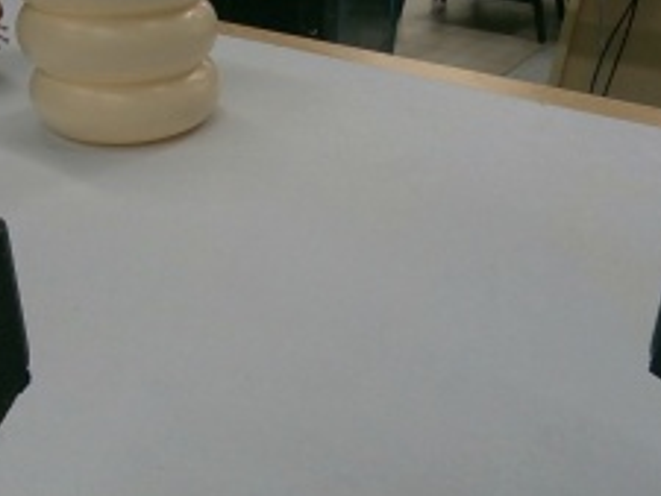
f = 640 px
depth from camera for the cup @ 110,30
29.5 centimetres.
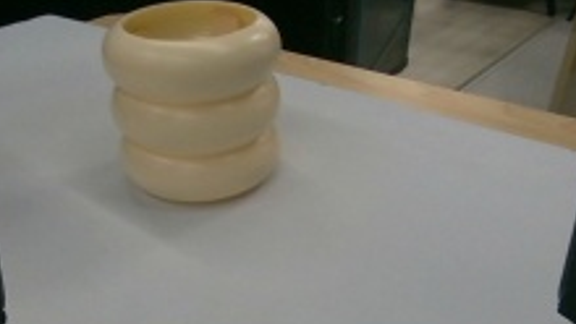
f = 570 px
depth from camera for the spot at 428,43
279.9 centimetres.
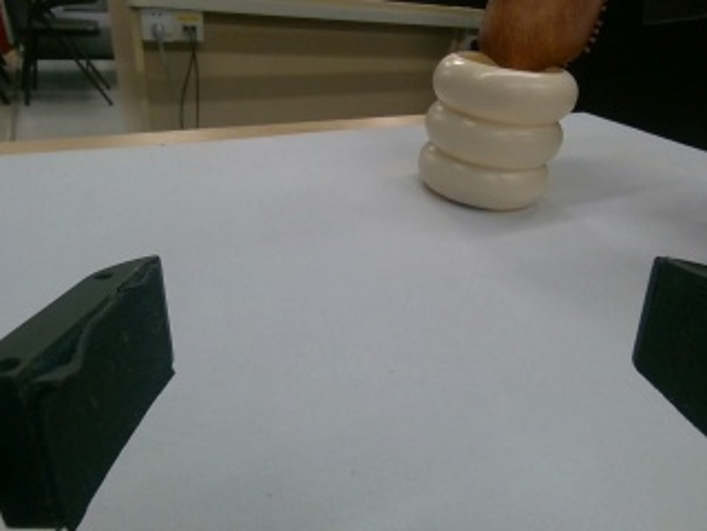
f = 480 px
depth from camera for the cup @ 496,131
32.9 centimetres.
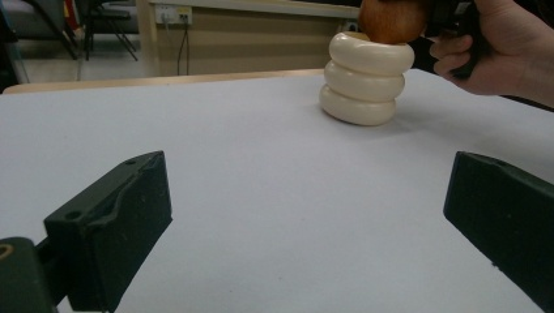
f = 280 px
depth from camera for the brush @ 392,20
31.6 centimetres.
